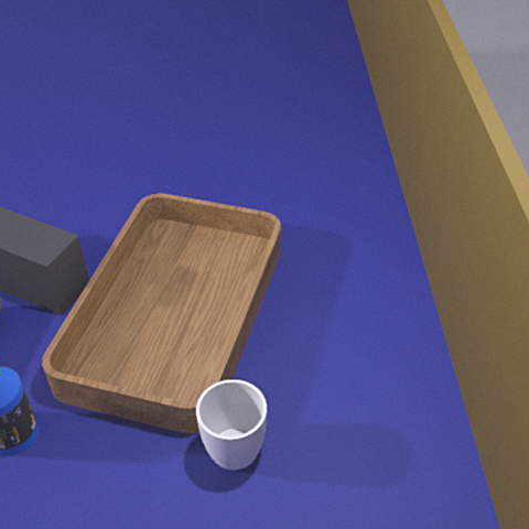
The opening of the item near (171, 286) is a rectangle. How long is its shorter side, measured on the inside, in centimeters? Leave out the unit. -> 20.5
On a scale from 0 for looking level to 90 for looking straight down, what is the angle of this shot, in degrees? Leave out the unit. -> 45
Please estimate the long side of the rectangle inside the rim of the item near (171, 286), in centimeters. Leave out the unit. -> 34.2
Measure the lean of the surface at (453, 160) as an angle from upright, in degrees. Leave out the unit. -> 0
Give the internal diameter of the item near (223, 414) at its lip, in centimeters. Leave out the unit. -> 7.2
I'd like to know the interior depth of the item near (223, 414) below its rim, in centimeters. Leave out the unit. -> 8.1
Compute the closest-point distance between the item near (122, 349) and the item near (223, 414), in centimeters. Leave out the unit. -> 0.5
